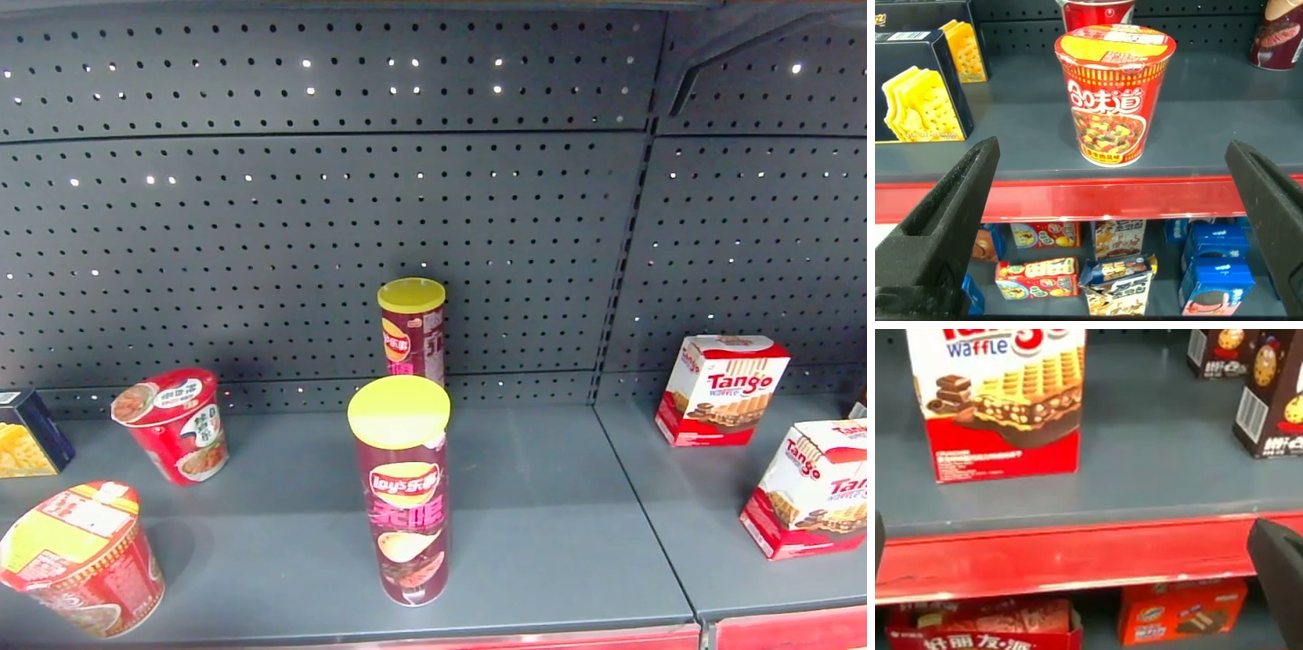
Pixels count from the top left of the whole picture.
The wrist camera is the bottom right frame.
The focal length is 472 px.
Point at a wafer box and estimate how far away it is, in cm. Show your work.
Position in the image: (1002, 377)
Edges: (915, 382), (1084, 382)
Apparent span = 1084 - 915 = 169 px
Actual span ≈ 10.6 cm
Distance from the camera = focal length · actual span / apparent span = 472 · 10.6 / 169 = 29.6 cm
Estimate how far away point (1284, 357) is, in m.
0.286
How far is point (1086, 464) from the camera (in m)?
0.334
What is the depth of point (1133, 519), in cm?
29.4
